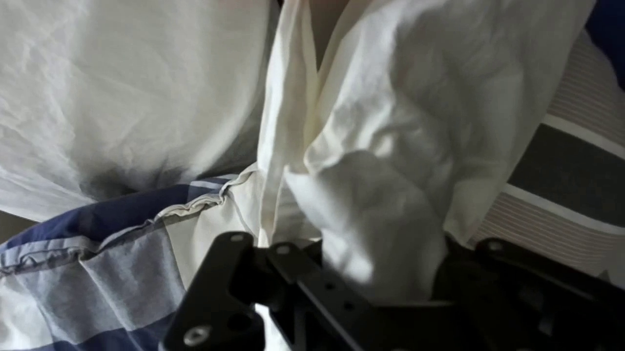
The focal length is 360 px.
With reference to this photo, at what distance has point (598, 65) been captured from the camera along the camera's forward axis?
0.315 meters

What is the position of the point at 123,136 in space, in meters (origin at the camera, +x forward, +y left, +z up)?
(0.239, 0.128, 0.028)

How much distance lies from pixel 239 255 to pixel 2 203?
35.8 centimetres

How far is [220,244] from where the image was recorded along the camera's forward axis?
12.0cm

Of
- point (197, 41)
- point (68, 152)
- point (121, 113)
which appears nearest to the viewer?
point (197, 41)

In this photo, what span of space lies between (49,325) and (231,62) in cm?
25.6

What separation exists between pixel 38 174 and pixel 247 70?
0.186 metres

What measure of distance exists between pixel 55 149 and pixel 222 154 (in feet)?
0.353

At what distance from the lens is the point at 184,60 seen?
19.8cm

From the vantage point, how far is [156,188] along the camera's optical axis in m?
0.308

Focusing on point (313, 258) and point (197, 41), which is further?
point (197, 41)

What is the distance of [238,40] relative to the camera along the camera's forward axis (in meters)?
0.202

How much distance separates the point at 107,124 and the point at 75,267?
12.2cm

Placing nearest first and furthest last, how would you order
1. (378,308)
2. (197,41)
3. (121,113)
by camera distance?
(378,308), (197,41), (121,113)

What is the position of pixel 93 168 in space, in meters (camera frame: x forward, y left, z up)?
(0.270, 0.167, 0.007)

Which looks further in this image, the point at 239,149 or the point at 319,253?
the point at 239,149

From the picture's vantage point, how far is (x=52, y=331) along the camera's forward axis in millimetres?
285

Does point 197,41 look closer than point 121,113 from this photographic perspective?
Yes

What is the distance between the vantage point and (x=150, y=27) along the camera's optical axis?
0.176m

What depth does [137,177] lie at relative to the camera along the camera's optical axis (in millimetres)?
293

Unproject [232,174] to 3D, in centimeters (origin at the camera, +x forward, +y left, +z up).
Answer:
(29.4, 6.8, 0.3)

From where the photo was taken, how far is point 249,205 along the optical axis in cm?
27.0

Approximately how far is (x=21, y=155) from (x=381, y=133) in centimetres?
25.2
